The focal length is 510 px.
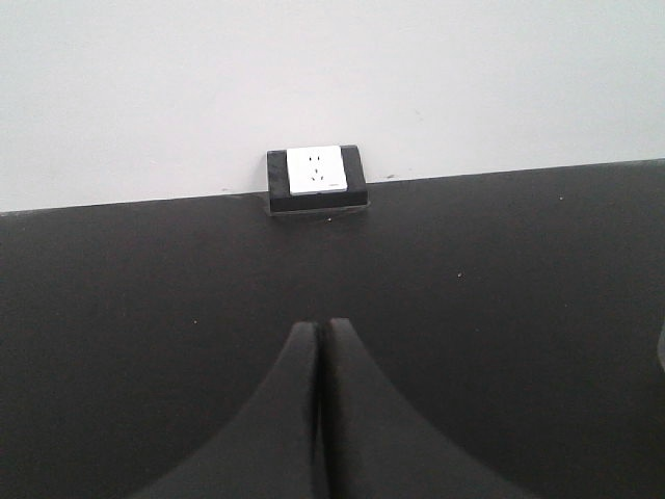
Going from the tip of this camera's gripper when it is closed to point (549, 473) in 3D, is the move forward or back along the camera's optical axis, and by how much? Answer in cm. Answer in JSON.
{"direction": "forward", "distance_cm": 23.4}

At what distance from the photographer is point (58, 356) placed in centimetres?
48.8

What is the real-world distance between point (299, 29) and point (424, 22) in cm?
18.2

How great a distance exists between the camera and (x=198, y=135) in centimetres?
78.6

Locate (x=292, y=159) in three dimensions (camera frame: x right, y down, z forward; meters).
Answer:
(-0.046, -0.102, 0.788)

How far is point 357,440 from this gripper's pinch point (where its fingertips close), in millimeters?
50

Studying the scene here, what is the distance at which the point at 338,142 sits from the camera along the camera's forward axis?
821 millimetres

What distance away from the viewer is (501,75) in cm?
80.1

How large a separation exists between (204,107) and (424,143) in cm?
35.3

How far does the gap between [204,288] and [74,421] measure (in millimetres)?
200

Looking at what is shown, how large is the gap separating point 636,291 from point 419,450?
0.572 metres

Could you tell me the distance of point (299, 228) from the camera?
0.712 meters

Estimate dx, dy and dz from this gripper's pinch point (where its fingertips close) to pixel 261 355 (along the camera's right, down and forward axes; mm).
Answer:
(-57, 90, 357)

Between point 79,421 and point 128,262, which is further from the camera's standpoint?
point 128,262

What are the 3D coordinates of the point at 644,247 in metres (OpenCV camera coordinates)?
(0.389, 0.027, 0.625)

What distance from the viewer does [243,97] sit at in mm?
768

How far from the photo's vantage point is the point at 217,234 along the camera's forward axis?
2.316 ft

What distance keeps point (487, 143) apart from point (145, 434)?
679 mm

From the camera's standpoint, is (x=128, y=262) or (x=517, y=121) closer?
(x=128, y=262)

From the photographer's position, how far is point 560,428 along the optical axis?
0.387 m

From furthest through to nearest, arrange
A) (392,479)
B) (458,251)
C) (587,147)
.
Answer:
(587,147), (458,251), (392,479)

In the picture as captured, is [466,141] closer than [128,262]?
No

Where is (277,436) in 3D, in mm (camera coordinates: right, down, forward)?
(-6, 29, 72)

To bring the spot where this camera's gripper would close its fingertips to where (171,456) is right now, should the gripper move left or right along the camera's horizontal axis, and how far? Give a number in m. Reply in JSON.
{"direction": "left", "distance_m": 0.112}

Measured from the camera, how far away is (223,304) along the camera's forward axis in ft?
1.815

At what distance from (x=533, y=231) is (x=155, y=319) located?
47.9 centimetres

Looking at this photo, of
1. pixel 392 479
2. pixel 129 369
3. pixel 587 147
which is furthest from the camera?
pixel 587 147
